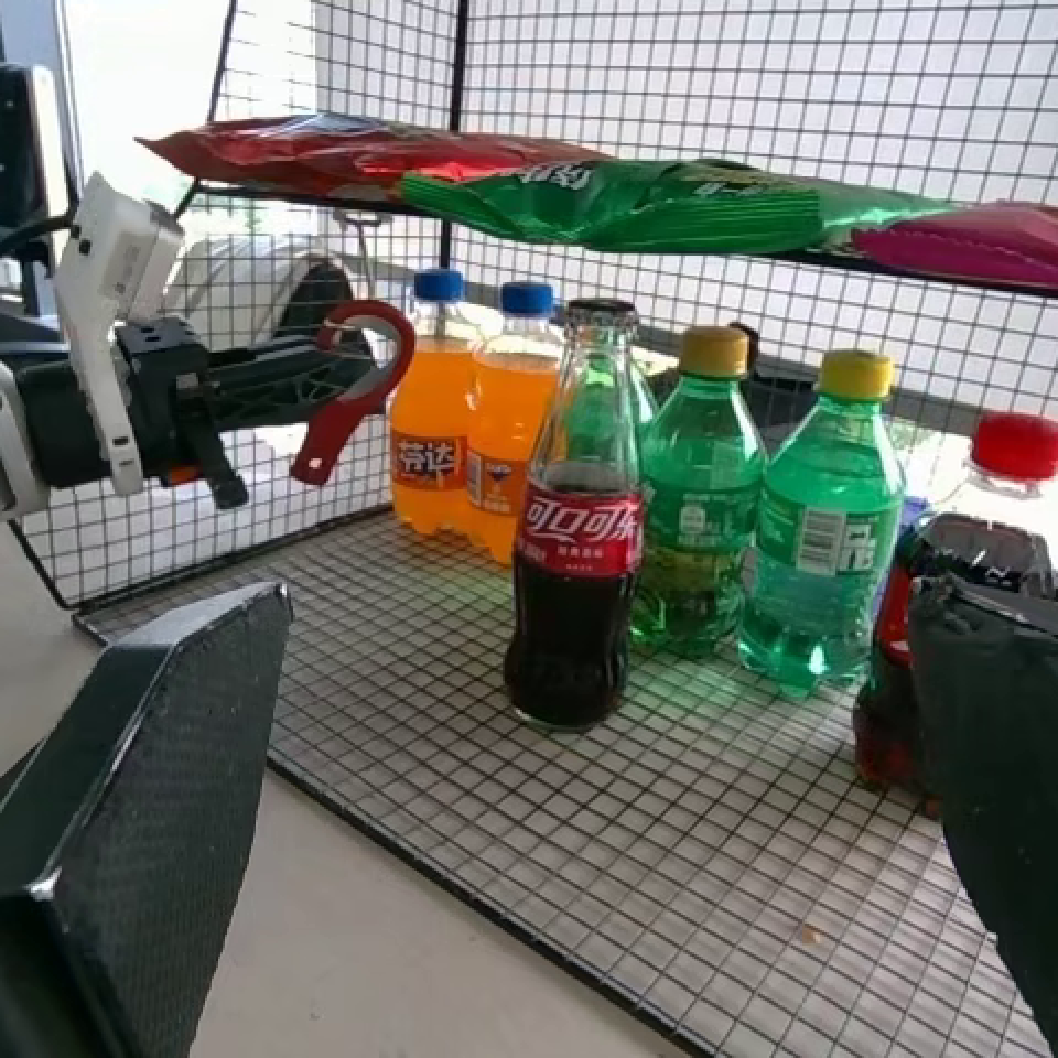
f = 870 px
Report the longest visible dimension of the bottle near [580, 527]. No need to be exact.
about 177 mm
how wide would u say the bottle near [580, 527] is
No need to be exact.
about 46 mm
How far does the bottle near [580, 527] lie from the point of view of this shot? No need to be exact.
about 343 mm
